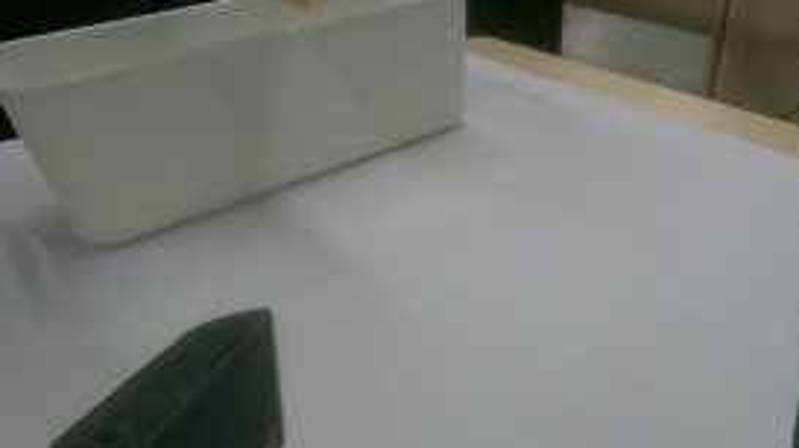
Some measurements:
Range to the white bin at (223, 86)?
34.4 centimeters
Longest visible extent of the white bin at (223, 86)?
25.8 centimeters
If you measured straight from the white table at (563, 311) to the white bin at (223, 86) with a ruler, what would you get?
22.0 centimeters
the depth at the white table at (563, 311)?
29.5 centimeters
